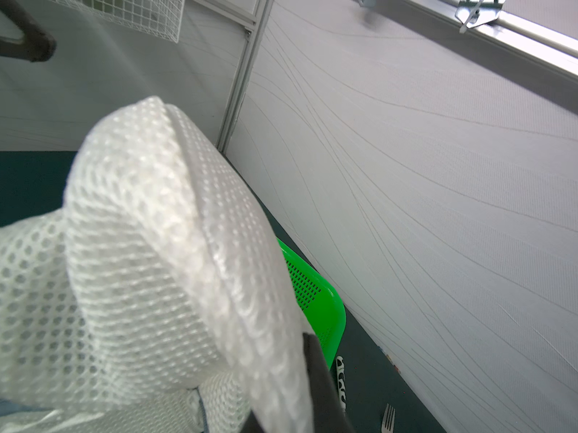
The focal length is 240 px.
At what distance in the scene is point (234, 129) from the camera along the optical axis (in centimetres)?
85.9

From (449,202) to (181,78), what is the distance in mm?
700

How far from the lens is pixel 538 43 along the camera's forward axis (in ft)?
1.04

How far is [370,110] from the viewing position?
522 millimetres

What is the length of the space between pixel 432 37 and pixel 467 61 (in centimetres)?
7.6

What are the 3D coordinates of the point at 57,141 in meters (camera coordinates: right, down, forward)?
(-0.534, -0.163, 0.566)

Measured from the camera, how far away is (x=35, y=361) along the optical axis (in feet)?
0.25

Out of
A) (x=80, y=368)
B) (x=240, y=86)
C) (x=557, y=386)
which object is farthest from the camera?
(x=240, y=86)

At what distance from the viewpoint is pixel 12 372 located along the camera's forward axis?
7.4cm

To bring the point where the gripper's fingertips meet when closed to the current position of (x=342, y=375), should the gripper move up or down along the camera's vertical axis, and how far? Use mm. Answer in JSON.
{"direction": "down", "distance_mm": 253}

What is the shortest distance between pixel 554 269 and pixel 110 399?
1.852 ft

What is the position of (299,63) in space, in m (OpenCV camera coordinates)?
(0.029, -0.378, 0.636)

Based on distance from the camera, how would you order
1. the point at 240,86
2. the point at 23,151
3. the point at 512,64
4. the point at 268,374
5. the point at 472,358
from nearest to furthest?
1. the point at 268,374
2. the point at 512,64
3. the point at 472,358
4. the point at 23,151
5. the point at 240,86

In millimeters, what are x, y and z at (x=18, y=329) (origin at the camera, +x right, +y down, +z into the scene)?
(-79, 31, 73)

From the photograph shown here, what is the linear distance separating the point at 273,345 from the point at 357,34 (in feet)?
2.05

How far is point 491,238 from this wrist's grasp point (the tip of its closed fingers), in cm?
48.4

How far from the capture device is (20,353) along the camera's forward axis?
0.07 m

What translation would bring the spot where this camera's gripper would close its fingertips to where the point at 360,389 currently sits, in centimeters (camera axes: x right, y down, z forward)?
(14.5, 28.3, 40.9)

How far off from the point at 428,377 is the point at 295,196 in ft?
1.68

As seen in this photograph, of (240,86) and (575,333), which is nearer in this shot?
(575,333)

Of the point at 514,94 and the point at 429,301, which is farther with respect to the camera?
the point at 429,301

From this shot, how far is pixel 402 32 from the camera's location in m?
0.46

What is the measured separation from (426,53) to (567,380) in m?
0.56

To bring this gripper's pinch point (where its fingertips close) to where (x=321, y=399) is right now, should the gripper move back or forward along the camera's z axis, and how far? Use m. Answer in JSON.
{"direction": "back", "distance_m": 0.033}

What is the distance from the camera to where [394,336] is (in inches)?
22.82

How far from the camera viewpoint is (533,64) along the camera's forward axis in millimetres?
348

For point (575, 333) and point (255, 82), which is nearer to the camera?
point (575, 333)
